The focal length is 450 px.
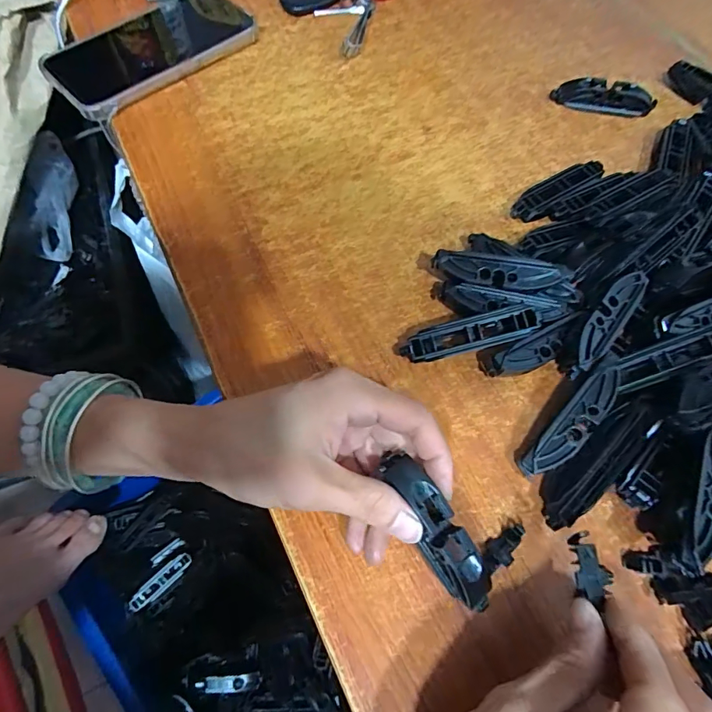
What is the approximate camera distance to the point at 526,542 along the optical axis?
23.1cm

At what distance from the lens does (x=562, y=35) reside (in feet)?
1.366

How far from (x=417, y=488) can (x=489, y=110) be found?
0.324 meters

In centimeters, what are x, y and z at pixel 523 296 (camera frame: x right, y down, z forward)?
(10.1, -3.6, 27.1)

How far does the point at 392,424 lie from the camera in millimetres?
200

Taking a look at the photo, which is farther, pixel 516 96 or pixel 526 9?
pixel 526 9

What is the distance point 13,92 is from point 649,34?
676 millimetres

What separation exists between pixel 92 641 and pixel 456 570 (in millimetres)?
431

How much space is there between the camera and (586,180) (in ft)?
1.039

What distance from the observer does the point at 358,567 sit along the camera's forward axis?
0.223 metres

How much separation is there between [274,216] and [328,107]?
4.70 inches

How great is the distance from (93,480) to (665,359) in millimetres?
312

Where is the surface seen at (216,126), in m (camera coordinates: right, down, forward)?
(-0.109, -0.179, 0.353)

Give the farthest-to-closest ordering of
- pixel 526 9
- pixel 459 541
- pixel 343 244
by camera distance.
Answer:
pixel 526 9
pixel 343 244
pixel 459 541

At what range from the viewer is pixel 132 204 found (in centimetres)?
65.7

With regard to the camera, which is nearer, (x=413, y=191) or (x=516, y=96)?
(x=413, y=191)

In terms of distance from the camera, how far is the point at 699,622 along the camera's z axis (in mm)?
213

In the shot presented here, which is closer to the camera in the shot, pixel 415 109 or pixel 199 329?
pixel 199 329

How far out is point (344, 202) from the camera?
1.069ft

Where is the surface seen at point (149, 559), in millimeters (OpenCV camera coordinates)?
(-244, 241, 534)

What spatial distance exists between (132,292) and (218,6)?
16.07 inches

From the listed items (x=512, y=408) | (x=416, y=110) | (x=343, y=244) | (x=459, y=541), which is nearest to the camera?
(x=459, y=541)

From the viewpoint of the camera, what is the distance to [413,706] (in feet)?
0.653
